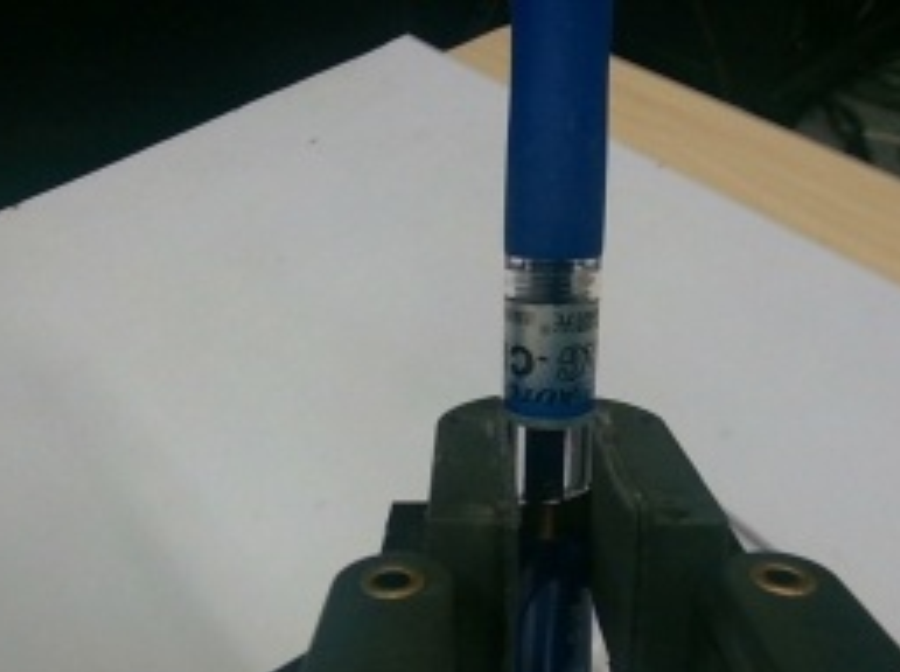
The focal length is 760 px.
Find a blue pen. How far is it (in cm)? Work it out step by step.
Pixel: (555, 173)
Edge pixels: (507, 416), (588, 418)
Size in the image = √((588 − 507)² + (418 − 416)²) = 81 px
Actual size ≈ 1.0 cm
Depth = focal length × actual size / size in the image = 760 × 1.0 / 81 = 9.4 cm
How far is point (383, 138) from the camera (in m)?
0.390
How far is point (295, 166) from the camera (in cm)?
37.8
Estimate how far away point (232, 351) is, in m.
0.298
